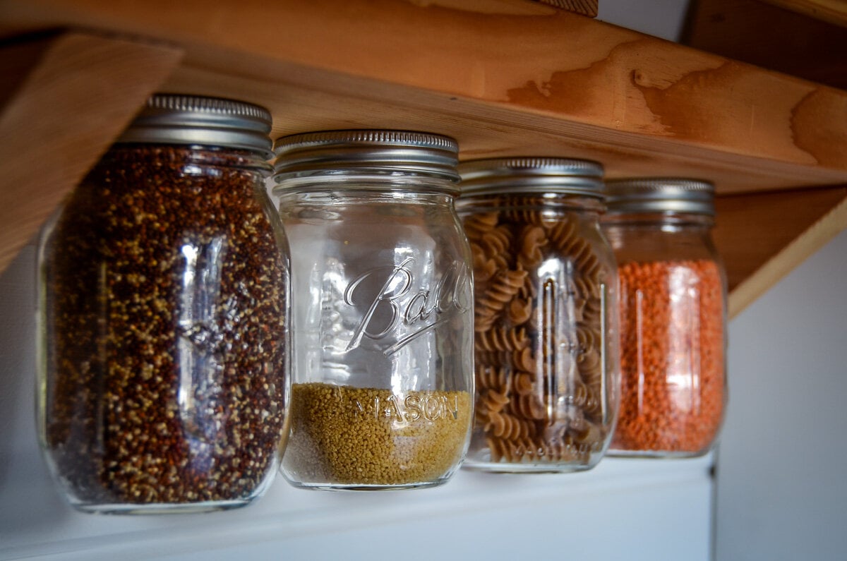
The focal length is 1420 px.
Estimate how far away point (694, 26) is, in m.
0.973
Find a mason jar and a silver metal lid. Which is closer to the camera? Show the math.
Mason jar: pixel (166, 317), depth ≈ 58.7 cm
Silver metal lid: pixel (365, 153), depth ≈ 67.3 cm
Depths: 58.7 < 67.3
Closer: mason jar
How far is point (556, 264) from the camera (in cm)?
75.7
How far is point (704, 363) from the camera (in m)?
0.842
